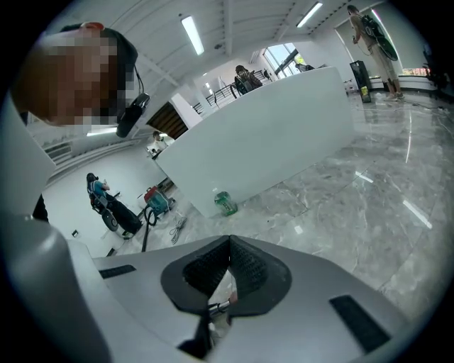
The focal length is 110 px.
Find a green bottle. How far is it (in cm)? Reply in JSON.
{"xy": [223, 199], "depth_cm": 62.9}
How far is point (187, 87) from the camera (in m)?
2.824
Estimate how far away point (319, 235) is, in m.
0.305
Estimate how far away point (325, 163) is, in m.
0.560
